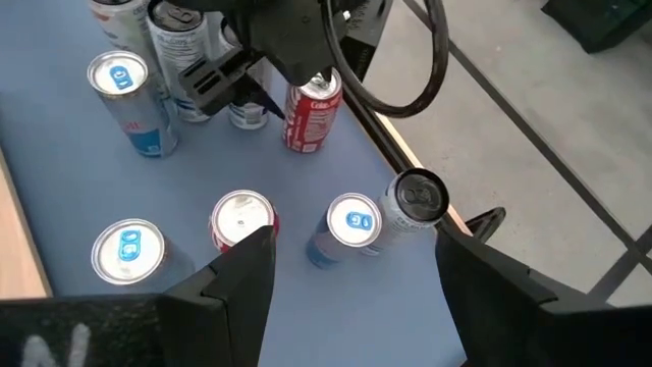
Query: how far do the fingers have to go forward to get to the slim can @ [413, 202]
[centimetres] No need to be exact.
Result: 18 centimetres.
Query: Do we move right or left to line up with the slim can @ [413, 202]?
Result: Right.
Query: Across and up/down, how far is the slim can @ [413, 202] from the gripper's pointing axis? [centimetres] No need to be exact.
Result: 6 centimetres right; 6 centimetres down.
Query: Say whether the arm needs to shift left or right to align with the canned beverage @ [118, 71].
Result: Left.
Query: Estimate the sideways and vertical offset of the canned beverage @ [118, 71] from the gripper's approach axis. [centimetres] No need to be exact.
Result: 22 centimetres left; 5 centimetres up.
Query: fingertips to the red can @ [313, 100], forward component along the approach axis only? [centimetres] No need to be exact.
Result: 28 centimetres.
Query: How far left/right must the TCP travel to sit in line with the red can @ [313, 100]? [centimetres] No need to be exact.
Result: 3 centimetres left.
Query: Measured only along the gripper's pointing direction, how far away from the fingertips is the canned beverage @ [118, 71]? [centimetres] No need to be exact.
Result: 24 centimetres.
